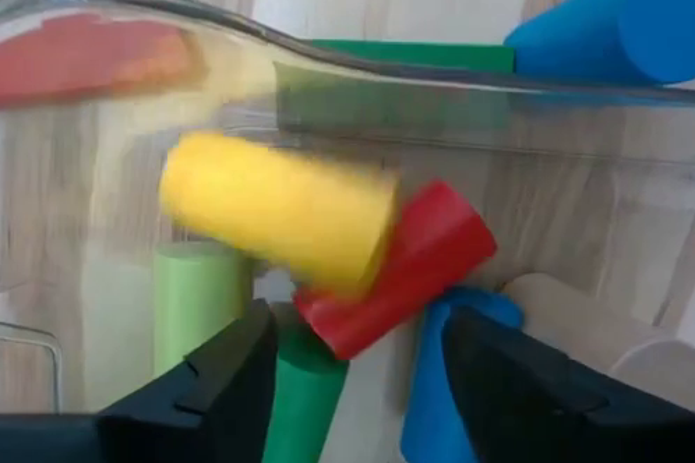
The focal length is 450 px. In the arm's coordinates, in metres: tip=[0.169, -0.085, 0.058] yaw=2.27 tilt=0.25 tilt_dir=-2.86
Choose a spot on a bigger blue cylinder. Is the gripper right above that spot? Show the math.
Bigger blue cylinder: pixel (627, 34)
Where the gripper would land: (346, 307)
Gap right in the picture ≈ 0.055 m
Gap up in the picture ≈ 0.066 m
Picture right, in the arm's axes = (cos(yaw), sin(yaw)) = (cos(2.27), sin(2.27)) = (-0.644, 0.765)
Picture up, in the arm's axes = (-sin(yaw), cos(yaw)) = (-0.765, -0.644)
Move = gap right × picture right + gap up × picture up = 0.055 × (-0.644, 0.765) + 0.066 × (-0.765, -0.644) = (-0.086, 0.000) m
New position = tip + move = (0.169, -0.085) + (-0.086, 0.000) = (0.083, -0.085) m
Distance to move = √((-0.086)² + 0.000²) = 0.086 m
Lined up (within 0.02 m)? 0.086 ≥ 0.02, so no
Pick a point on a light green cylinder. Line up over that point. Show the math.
Light green cylinder: pixel (198, 299)
Where the gripper would land: (346, 307)
Gap right in the picture ≈ -0.041 m
Gap up in the picture ≈ 0.002 m
Picture right, in the arm's axes = (cos(yaw), sin(yaw)) = (cos(2.27), sin(2.27)) = (-0.644, 0.765)
Picture up, in the arm's axes = (-sin(yaw), cos(yaw)) = (-0.765, -0.644)
Move = gap right × picture right + gap up × picture up = -0.041 × (-0.644, 0.765) + 0.002 × (-0.765, -0.644) = (0.025, -0.033) m
New position = tip + move = (0.169, -0.085) + (0.025, -0.033) = (0.194, -0.118) m
Distance to move = √(0.025² + (-0.033)²) = 0.041 m
Lined up to begin with (within 0.02 m)? 0.041 ≥ 0.02, so no
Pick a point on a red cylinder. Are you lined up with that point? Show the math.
Red cylinder: pixel (404, 267)
Where the gripper would land: (346, 307)
Gap right in the picture ≈ 0.016 m
Gap up in the picture ≈ 0.011 m
Picture right, in the arm's axes = (cos(yaw), sin(yaw)) = (cos(2.27), sin(2.27)) = (-0.644, 0.765)
Picture up, in the arm's axes = (-sin(yaw), cos(yaw)) = (-0.765, -0.644)
Move = gap right × picture right + gap up × picture up = 0.016 × (-0.644, 0.765) + 0.011 × (-0.765, -0.644) = (-0.019, 0.005) m
New position = tip + move = (0.169, -0.085) + (-0.019, 0.005) = (0.150, -0.080) m
Distance to move = √((-0.019)² + 0.005²) = 0.01965 m
Lined up (within 0.02 m)? 0.01965 < 0.02, so yes
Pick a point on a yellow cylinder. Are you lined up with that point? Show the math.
Yellow cylinder: pixel (278, 211)
Where the gripper would land: (346, 307)
Gap right in the picture ≈ -0.019 m
Gap up in the picture ≈ 0.027 m
Picture right, in the arm's axes = (cos(yaw), sin(yaw)) = (cos(2.27), sin(2.27)) = (-0.644, 0.765)
Picture up, in the arm's axes = (-sin(yaw), cos(yaw)) = (-0.765, -0.644)
Move = gap right × picture right + gap up × picture up = -0.019 × (-0.644, 0.765) + 0.027 × (-0.765, -0.644) = (-0.008, -0.032) m
New position = tip + move = (0.169, -0.085) + (-0.008, -0.032) = (0.161, -0.117) m
Distance to move = √((-0.008)² + (-0.032)²) = 0.033 m
Lined up (within 0.02 m)? 0.033 ≥ 0.02, so no
